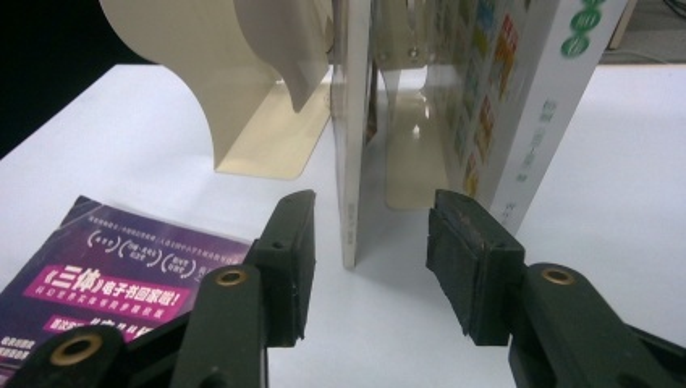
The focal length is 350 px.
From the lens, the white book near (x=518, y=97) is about 12.4 centimeters away.
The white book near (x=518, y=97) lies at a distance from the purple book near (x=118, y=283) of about 26.9 centimeters.
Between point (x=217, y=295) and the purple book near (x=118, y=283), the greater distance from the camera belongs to the purple book near (x=118, y=283).
